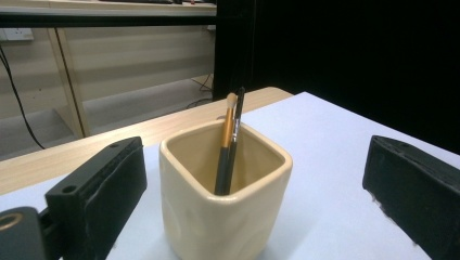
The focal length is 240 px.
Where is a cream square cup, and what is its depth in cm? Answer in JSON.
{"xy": [217, 225], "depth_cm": 14.6}
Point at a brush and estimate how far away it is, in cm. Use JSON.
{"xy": [222, 166], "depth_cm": 20.7}
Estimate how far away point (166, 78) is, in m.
1.59
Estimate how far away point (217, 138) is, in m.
0.22
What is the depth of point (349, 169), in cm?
35.6
